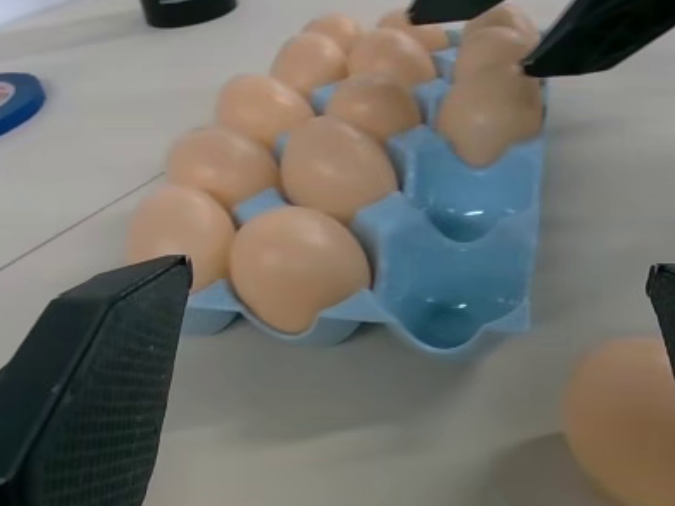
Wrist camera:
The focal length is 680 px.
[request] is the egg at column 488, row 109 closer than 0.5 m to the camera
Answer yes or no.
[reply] yes
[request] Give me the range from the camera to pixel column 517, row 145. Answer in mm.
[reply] approximately 252 mm
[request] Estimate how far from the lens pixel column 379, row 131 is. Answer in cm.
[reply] approximately 25.8 cm
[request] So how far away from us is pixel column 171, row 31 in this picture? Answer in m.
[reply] approximately 0.539 m
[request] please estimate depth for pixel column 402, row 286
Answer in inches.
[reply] approximately 8.4 in
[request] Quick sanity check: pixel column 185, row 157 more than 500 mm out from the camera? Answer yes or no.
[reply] no
